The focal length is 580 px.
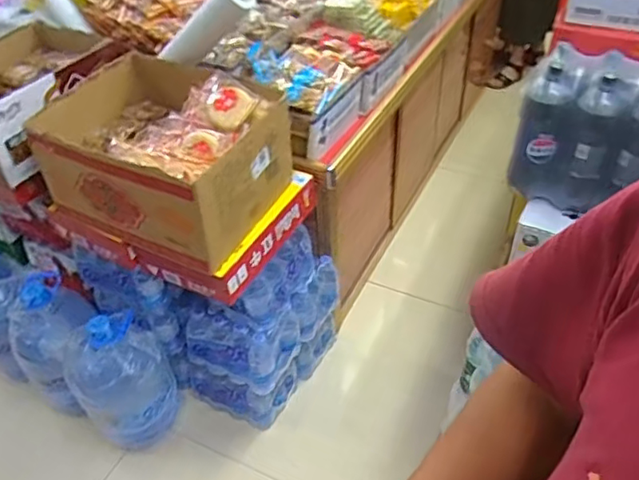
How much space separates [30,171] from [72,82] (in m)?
0.222

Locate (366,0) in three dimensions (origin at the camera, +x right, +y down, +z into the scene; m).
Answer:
(0.134, -0.685, 1.673)

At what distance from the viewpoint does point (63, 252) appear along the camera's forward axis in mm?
1603

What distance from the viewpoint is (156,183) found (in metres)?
1.099

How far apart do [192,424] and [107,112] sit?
86.6cm

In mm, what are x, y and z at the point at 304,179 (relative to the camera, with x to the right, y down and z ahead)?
(-36, -147, 1427)

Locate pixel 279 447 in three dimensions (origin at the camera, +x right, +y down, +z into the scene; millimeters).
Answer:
(-106, 556, 1566)

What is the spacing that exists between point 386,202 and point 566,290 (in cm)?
172.5

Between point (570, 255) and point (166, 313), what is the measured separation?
52.29 inches

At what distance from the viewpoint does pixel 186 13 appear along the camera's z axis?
151.9cm

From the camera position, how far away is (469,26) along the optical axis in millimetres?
2429

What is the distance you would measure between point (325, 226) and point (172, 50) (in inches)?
27.74

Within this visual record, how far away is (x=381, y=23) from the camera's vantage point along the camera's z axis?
1.670 metres

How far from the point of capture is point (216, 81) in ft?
4.166

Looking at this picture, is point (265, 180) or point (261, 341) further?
point (261, 341)

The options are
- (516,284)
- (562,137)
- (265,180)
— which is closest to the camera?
(516,284)

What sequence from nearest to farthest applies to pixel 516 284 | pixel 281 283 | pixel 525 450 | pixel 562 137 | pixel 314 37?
pixel 516 284 → pixel 525 450 → pixel 562 137 → pixel 281 283 → pixel 314 37

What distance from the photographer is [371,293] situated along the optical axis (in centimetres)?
197.2

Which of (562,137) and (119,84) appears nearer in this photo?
(562,137)

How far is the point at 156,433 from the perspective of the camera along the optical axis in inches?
61.55

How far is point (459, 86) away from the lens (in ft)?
7.840

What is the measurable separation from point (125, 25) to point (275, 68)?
38.7cm
